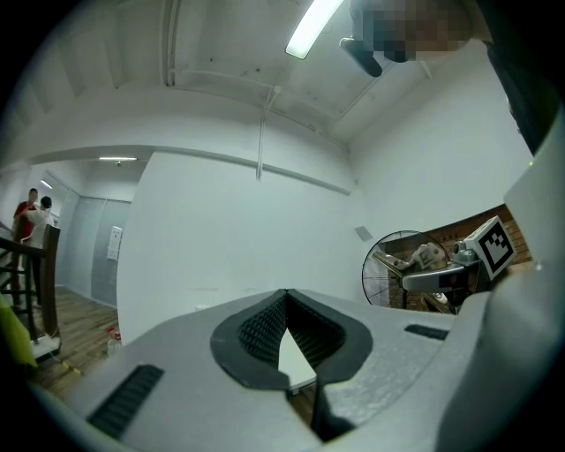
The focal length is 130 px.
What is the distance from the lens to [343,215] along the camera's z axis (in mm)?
1509

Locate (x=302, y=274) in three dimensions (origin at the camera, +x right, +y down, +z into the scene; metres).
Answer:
(0.163, 0.426, 1.083)

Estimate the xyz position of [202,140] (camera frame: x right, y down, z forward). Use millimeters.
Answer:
(-743, -777, 1000)

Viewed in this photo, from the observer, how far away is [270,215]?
112.5 centimetres

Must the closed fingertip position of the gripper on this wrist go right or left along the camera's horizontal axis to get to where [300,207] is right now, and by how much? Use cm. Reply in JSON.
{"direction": "right", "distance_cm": 16.1}

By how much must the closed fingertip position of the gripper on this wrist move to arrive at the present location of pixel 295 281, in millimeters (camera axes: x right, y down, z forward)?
(91, 410, 932)

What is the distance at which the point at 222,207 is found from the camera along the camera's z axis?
0.98 meters

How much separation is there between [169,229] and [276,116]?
5.920 feet

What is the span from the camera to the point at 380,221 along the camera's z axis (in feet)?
4.44

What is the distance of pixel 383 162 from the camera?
138.4 centimetres

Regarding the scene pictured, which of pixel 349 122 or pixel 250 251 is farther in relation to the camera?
pixel 349 122

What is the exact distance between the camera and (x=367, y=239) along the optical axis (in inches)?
58.12

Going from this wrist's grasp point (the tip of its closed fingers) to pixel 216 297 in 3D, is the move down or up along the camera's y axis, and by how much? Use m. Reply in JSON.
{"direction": "down", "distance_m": 0.434}

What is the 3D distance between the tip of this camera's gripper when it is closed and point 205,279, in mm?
919

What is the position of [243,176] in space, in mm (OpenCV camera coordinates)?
(-358, -438, 1128)

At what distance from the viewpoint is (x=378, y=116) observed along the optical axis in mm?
1420

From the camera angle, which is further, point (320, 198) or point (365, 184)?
point (365, 184)

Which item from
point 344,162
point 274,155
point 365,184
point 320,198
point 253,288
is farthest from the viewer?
point 344,162

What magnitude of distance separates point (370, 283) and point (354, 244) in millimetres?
508

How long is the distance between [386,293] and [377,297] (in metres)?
0.11

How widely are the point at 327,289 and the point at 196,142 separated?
181.8 cm

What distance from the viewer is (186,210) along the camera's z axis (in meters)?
0.86

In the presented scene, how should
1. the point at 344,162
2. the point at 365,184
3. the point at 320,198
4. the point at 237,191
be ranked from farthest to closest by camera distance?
1. the point at 344,162
2. the point at 365,184
3. the point at 320,198
4. the point at 237,191

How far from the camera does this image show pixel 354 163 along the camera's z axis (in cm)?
180.3

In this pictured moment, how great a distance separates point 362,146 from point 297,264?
1988 millimetres

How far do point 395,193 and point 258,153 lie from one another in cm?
155.7

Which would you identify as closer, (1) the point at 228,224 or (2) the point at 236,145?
(1) the point at 228,224
